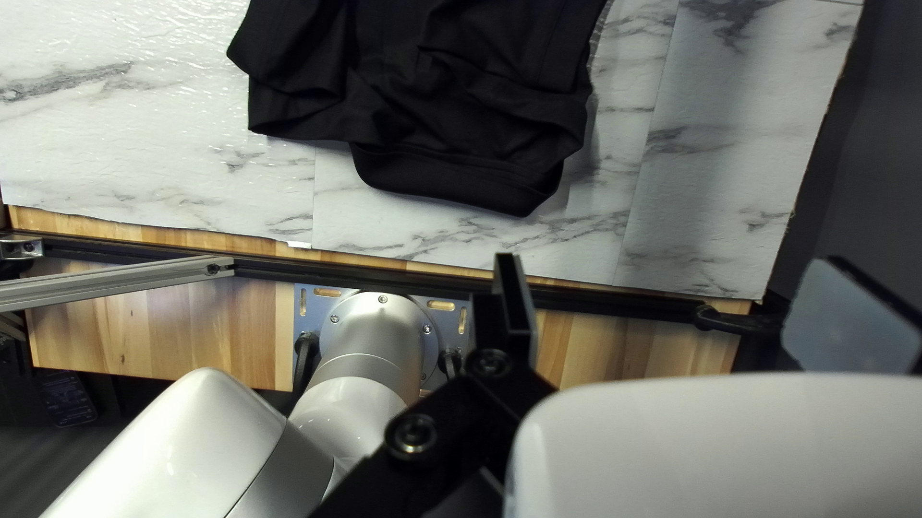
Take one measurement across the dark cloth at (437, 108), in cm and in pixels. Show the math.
True size ≈ 29.3 cm
Edge pixels: (249, 108), (585, 108)
Size in pixels = 585 - 249 = 336 px
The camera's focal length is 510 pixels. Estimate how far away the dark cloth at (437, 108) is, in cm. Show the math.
Distance from the camera = focal length · true size / size in pixels = 510 · 29.3 / 336 = 44.5 cm
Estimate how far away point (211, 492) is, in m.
0.233
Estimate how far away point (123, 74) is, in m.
0.461
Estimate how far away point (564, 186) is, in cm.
48.7
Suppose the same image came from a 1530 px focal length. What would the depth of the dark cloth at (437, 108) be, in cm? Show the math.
Distance from the camera = focal length · true size / size in pixels = 1530 · 29.3 / 336 = 133.4 cm
